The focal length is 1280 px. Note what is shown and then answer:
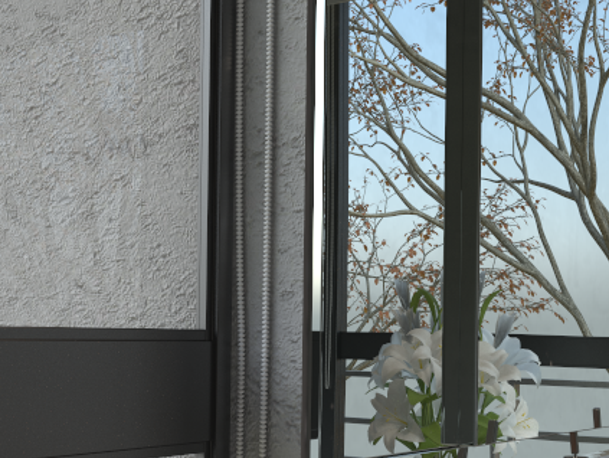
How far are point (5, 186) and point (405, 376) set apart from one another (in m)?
4.53

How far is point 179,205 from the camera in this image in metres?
5.21

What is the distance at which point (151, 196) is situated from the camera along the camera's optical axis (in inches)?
211

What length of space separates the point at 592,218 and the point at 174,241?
3930 millimetres

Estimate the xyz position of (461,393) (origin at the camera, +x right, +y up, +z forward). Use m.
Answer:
(0.14, -0.15, 1.13)

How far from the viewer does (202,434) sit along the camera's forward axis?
0.96 meters

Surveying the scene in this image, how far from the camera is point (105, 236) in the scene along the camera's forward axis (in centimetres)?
509

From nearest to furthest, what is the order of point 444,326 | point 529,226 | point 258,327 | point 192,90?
point 258,327
point 444,326
point 529,226
point 192,90

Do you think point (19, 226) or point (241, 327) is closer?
point (241, 327)

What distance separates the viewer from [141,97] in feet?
17.2

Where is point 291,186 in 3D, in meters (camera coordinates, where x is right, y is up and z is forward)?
(-0.01, 0.03, 0.96)

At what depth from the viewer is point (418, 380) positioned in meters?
1.07

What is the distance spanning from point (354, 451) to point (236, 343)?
12cm

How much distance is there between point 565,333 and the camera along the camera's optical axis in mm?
1290

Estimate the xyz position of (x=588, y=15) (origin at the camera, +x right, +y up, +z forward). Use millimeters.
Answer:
(297, 223, 1360)

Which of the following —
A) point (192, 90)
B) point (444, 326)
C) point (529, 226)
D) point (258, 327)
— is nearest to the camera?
point (258, 327)

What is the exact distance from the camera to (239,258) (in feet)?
3.22

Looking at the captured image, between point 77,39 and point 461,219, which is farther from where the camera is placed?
point 77,39

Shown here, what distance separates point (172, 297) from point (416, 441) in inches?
160

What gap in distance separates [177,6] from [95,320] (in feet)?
4.30

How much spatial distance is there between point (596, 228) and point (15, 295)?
4.14 m

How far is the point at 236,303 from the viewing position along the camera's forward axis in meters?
0.98

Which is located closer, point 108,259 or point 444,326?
point 444,326
